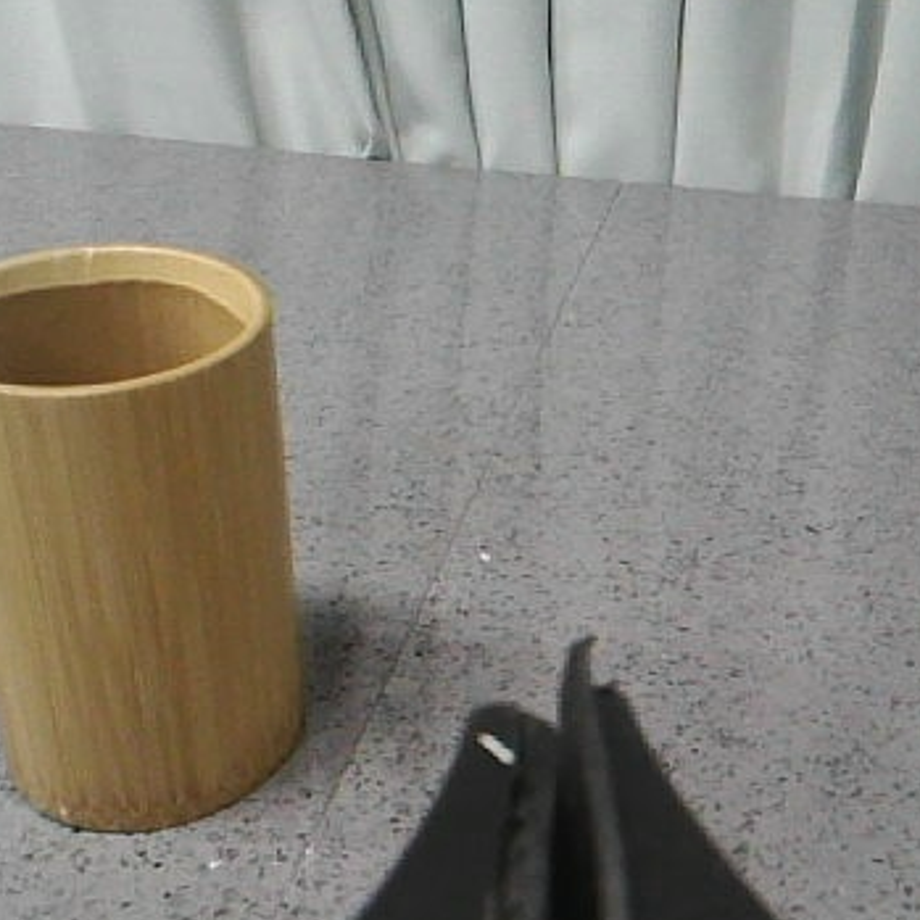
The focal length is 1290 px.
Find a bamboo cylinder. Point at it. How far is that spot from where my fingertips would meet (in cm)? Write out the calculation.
Where the fingertips would meet: at (560, 800), depth ≈ 11.7 cm
Bamboo cylinder: at (56, 409), depth ≈ 27.6 cm
Ahead = object depth − fingertip depth = 27.6 − 11.7 = 15.9 cm
Right of the fingertips ≈ -10.3 cm
Down from the fingertips ≈ -3.9 cm
Total distance = √(ahead² + right² + down²) = √(15.9² + (-10.3)² + (-3.9)²) = 19.3 cm
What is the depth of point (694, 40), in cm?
74.0
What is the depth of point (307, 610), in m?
0.417
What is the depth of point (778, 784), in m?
0.355
